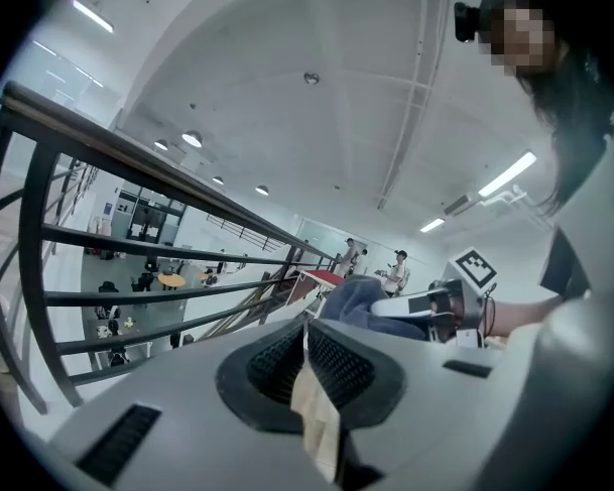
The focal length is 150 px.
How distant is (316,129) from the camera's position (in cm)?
308.1

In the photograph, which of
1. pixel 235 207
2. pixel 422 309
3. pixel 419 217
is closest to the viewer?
pixel 422 309

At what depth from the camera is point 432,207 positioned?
3.906m

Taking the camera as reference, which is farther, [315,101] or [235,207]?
[315,101]

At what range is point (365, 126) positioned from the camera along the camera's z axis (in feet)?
8.415

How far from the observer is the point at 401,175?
3396 millimetres

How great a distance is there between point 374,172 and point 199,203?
4.528m

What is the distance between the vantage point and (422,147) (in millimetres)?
2318

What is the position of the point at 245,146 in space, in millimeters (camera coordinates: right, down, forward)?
(-2040, -3283, 4316)

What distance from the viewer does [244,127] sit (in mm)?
3458

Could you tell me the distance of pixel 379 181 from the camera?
4.132 m

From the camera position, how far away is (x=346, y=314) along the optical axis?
7.33 inches

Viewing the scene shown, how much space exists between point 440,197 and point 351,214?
334.2 centimetres

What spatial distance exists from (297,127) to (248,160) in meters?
2.799

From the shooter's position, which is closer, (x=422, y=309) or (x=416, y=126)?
(x=422, y=309)

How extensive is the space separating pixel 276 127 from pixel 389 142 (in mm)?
2762

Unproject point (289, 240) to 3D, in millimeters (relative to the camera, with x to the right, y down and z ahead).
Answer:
(-139, -41, 1225)

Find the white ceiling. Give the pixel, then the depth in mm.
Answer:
(315, 135), 3281 mm
